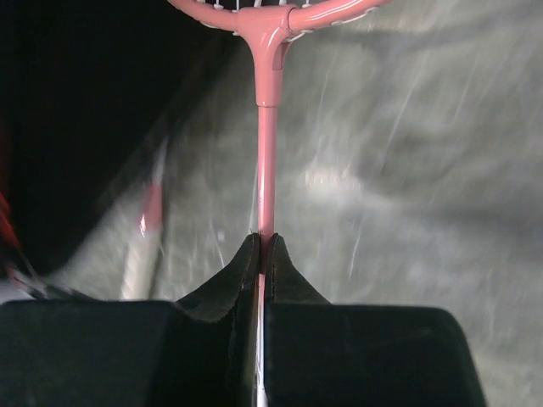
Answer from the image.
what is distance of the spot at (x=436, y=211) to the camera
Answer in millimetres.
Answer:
160 millimetres
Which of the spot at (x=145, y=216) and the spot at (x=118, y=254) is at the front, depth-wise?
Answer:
The spot at (x=145, y=216)
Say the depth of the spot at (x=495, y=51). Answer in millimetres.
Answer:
128 millimetres
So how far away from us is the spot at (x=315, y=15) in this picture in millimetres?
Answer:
97 millimetres
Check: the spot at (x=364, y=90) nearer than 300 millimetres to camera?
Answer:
Yes
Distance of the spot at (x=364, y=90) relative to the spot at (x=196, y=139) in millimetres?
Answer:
127 millimetres
